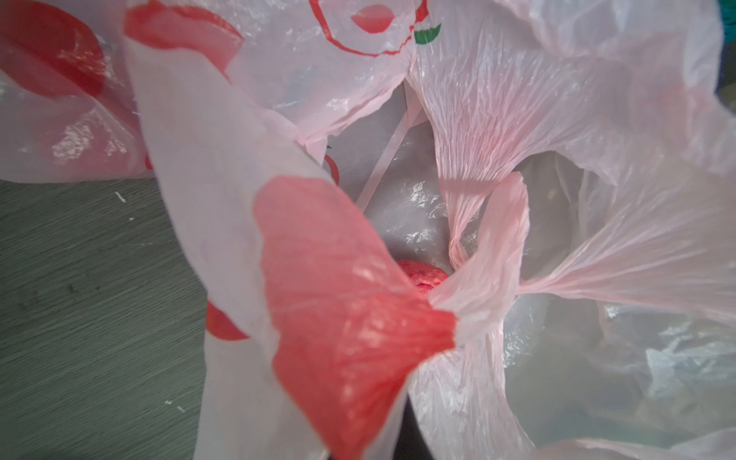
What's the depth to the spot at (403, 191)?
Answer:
The spot at (403, 191) lies at roughly 208 millimeters from the camera.
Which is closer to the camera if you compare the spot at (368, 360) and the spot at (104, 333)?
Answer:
Comparing the spot at (368, 360) with the spot at (104, 333), the nearer to the camera is the spot at (368, 360).
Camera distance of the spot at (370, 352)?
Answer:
The z-distance from the camera to the spot at (370, 352) is 67 millimeters.
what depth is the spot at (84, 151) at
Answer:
The camera's distance to the spot at (84, 151) comes out to 138 millimeters.
